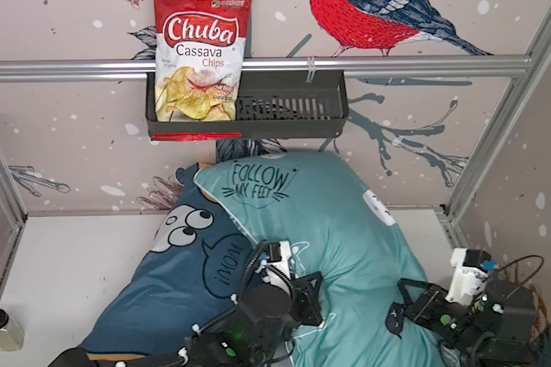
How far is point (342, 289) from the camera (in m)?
0.755
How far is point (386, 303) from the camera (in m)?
0.739
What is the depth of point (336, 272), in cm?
77.0
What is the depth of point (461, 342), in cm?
66.4
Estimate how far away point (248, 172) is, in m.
0.853
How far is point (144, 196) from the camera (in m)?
1.252
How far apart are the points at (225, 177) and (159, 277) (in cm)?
24.1
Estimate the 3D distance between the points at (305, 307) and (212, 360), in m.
0.183
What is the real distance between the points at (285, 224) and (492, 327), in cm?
34.4
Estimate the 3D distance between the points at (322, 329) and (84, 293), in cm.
59.0
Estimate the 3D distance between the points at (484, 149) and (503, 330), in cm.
67.4
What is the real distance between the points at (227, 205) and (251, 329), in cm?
31.0
